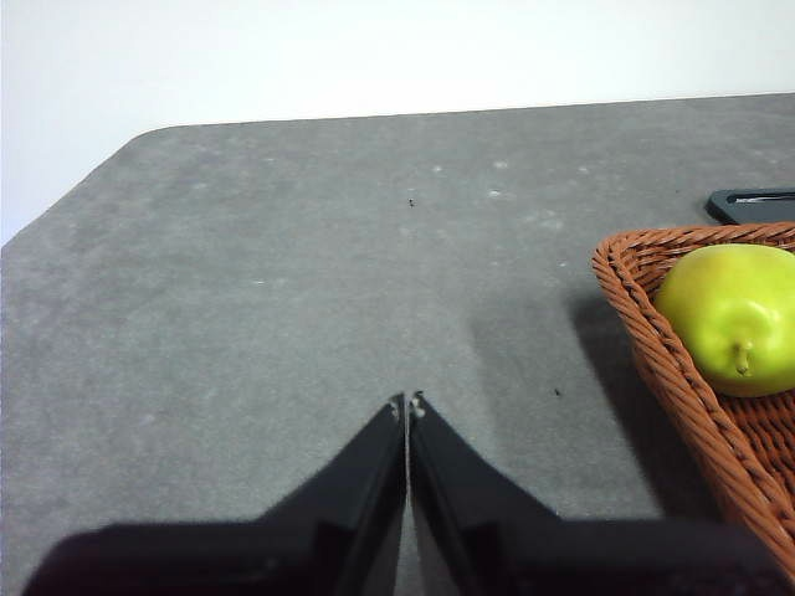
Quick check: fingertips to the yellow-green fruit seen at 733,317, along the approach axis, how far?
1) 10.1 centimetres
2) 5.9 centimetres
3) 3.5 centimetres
1

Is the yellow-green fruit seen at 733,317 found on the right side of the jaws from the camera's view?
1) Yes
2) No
1

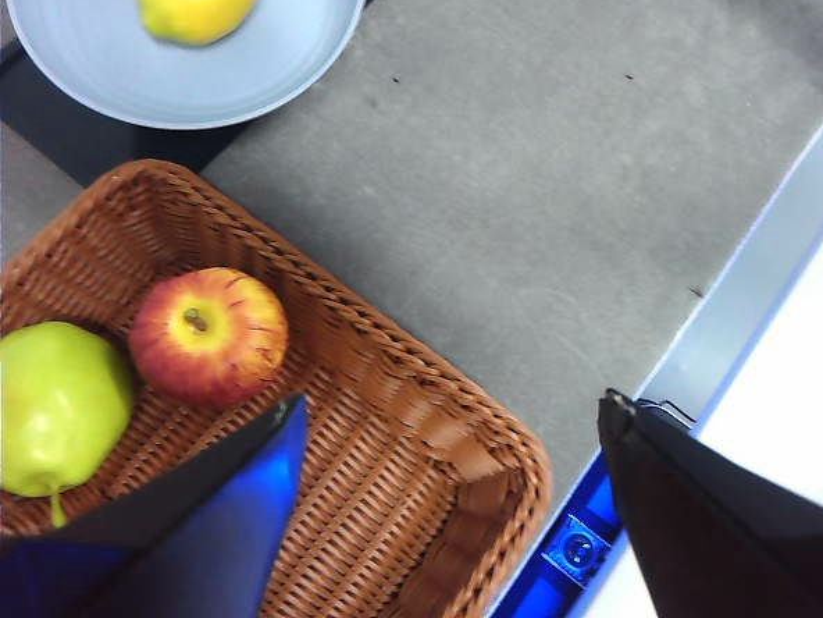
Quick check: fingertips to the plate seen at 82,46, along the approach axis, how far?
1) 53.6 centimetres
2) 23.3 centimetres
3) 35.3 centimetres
3

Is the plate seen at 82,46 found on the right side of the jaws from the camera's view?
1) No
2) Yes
1

